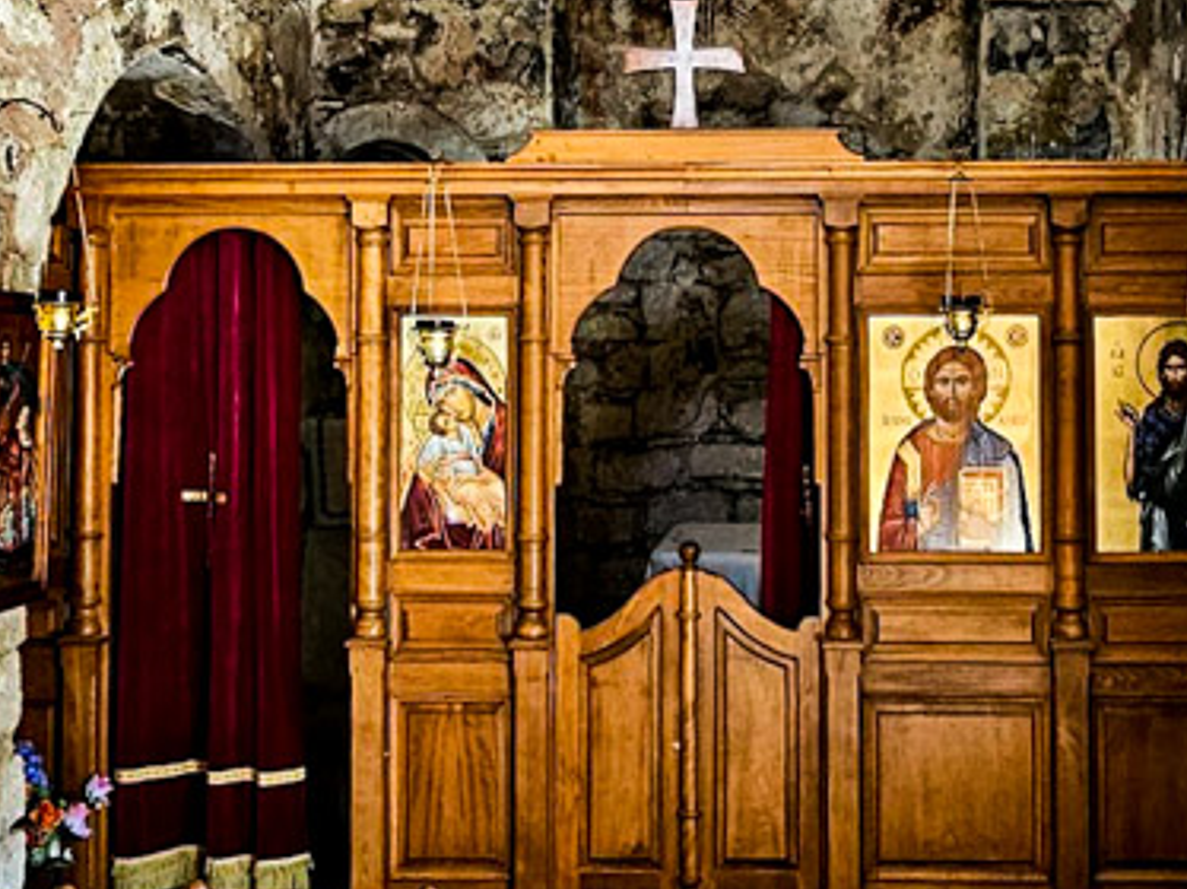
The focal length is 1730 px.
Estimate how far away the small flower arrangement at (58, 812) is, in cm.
455.1
